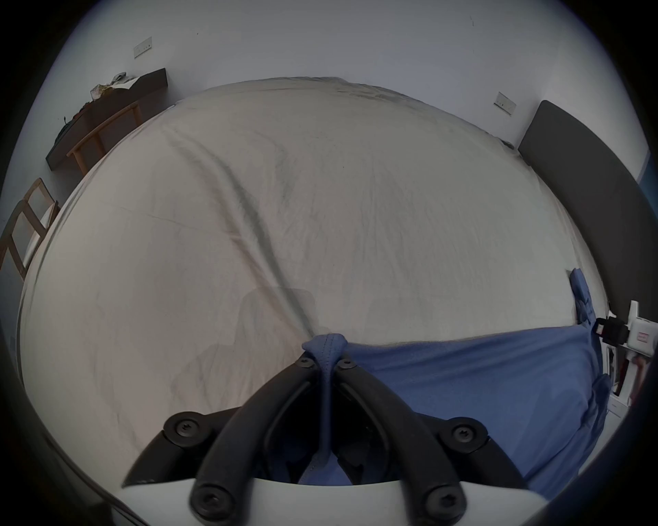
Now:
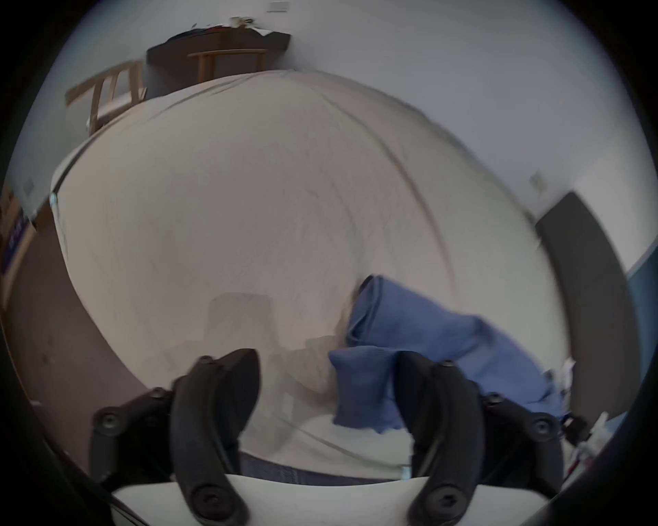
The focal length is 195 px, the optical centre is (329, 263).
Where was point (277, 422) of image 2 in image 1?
out of view
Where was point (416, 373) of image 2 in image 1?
on the gripper
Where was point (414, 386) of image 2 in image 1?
on the gripper
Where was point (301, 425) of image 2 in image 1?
out of view
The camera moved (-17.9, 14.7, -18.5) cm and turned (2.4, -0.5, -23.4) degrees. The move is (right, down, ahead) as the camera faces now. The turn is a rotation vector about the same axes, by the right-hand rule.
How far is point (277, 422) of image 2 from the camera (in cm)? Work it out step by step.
In image 1: out of view, so can't triangulate
Estimated depth ≈ 10.9 cm
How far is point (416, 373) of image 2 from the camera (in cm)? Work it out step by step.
In image 1: it moves with the camera, so can't triangulate
Estimated depth ≈ 7.5 cm
